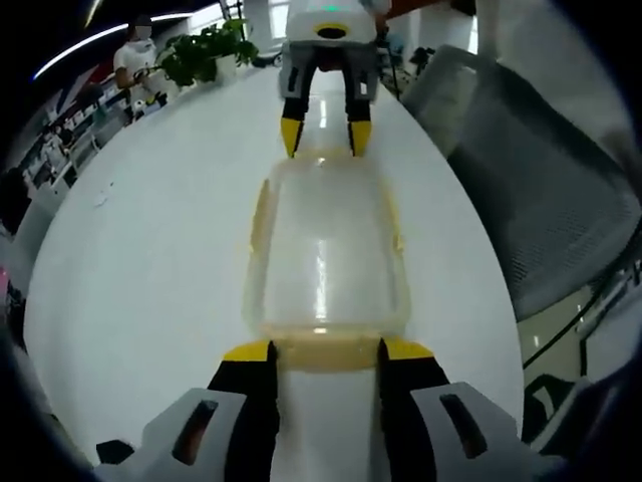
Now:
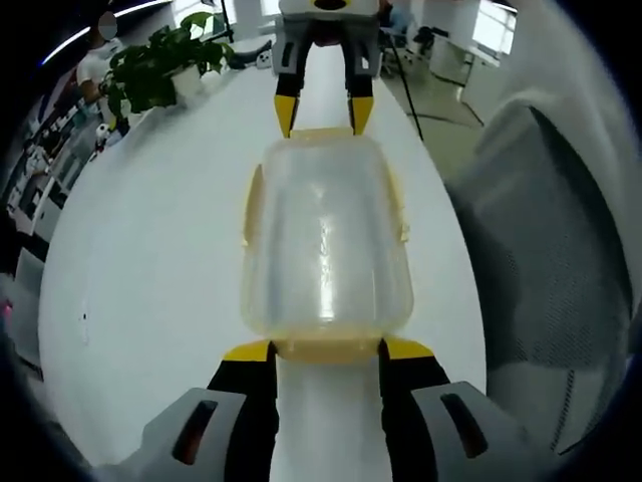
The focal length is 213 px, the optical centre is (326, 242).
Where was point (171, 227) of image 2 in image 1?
[217, 119]
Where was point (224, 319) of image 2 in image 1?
[250, 137]
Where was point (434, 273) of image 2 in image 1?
[390, 122]
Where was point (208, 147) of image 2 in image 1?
[245, 94]
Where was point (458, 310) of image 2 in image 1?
[412, 136]
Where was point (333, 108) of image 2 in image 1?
[330, 79]
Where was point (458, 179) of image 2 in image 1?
[408, 96]
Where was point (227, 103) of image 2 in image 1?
[255, 81]
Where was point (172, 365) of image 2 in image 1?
[194, 167]
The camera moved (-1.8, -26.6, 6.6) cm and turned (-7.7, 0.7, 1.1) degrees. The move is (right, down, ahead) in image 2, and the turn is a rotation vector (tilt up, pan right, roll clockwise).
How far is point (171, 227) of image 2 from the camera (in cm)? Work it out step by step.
Match in image 1: (217, 119)
Lens distortion: too large to triangulate
Depth by eye ≈ 23.3 cm
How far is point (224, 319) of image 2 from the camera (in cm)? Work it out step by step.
Match in image 1: (250, 137)
Lens distortion: too large to triangulate
Depth by eye ≈ 18.5 cm
